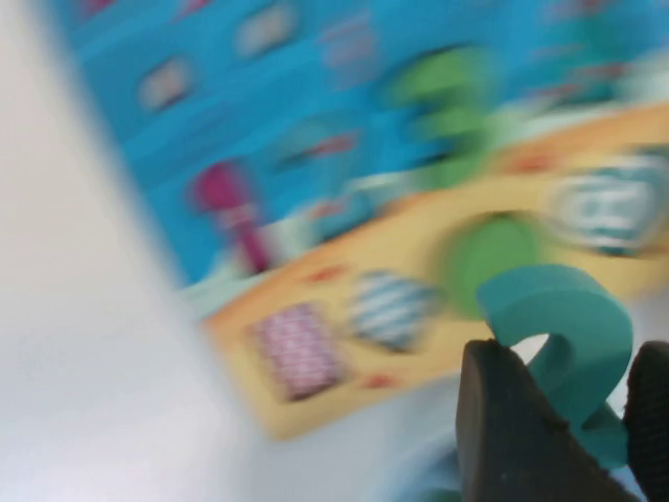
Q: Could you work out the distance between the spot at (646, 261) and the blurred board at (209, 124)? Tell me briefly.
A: Just about 15.9cm.
